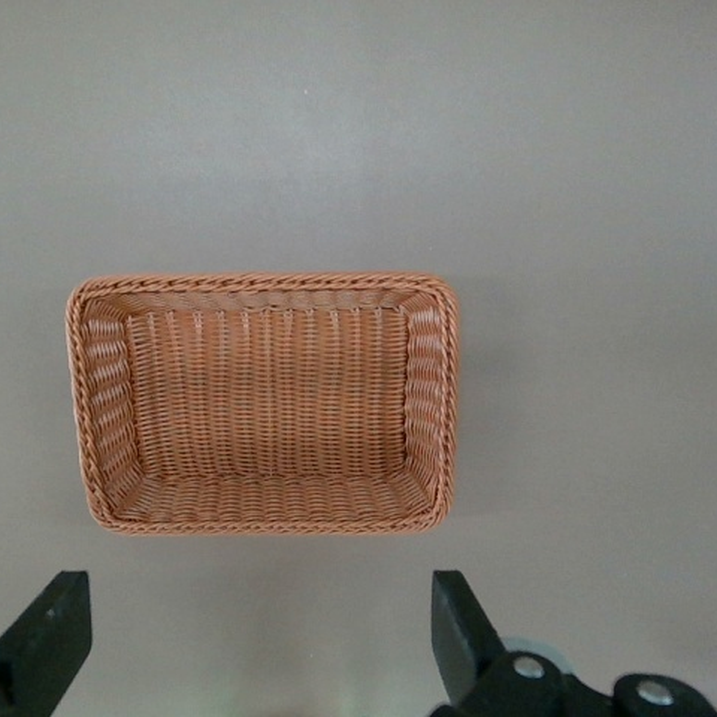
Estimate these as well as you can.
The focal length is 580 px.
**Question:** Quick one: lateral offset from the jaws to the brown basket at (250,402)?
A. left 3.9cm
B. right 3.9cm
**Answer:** A

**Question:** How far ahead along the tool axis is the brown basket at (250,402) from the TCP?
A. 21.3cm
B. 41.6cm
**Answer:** B

